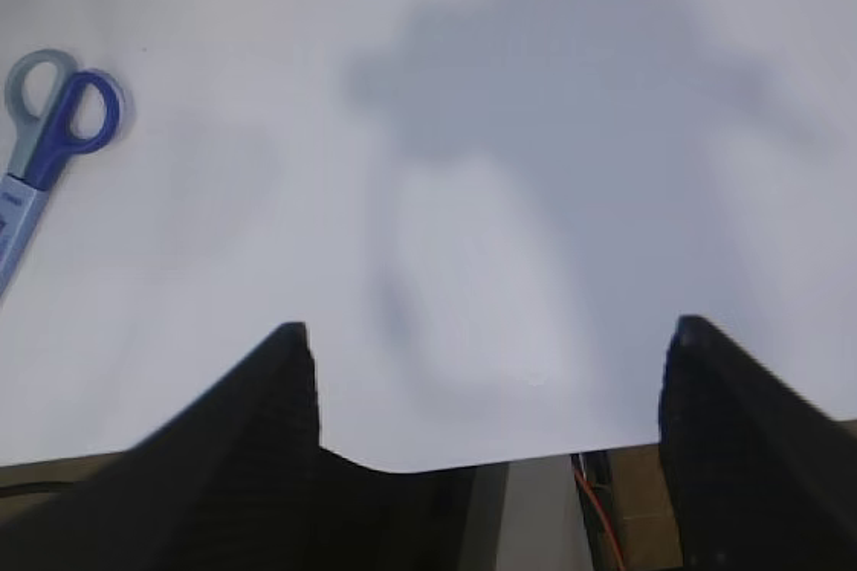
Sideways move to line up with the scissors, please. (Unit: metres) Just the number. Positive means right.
-0.181
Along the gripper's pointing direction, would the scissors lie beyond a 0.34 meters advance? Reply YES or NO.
NO
